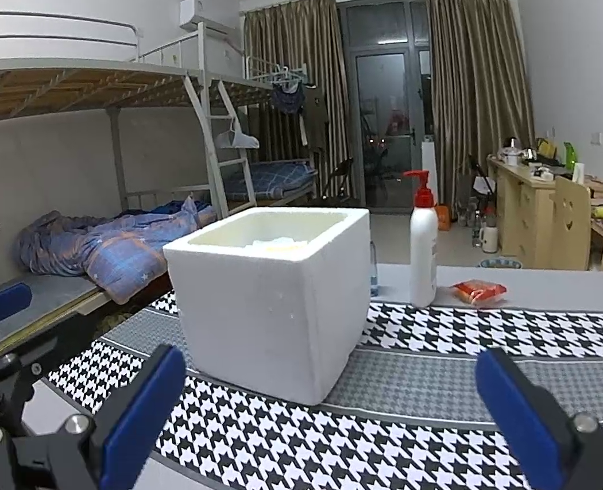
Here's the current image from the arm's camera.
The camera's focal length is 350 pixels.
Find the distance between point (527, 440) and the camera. Its depth is about 6.6 cm.
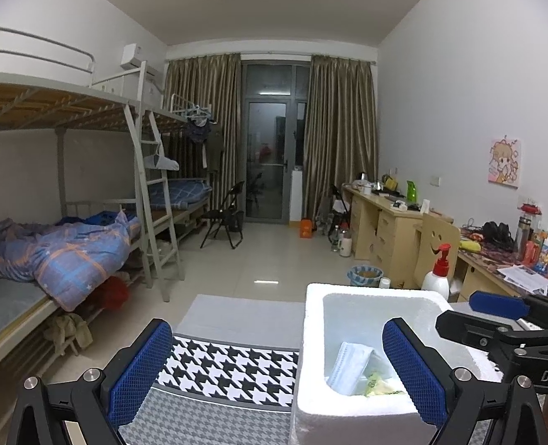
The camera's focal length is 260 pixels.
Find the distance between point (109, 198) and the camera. Its depth is about 252.5 cm.
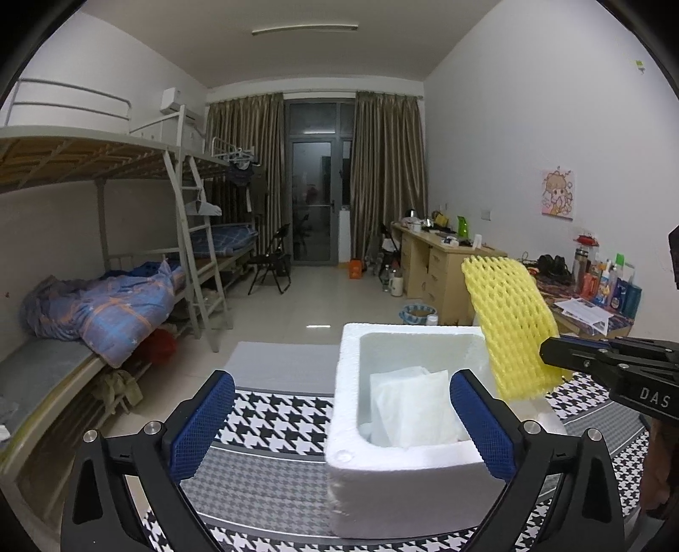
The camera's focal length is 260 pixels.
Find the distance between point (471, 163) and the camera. Its depth is about 214.3 cm.
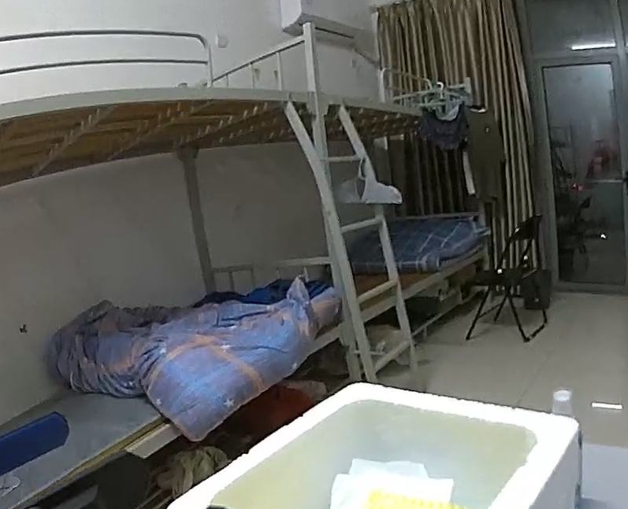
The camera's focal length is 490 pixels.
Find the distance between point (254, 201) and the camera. Its depth is about 307.8 cm.
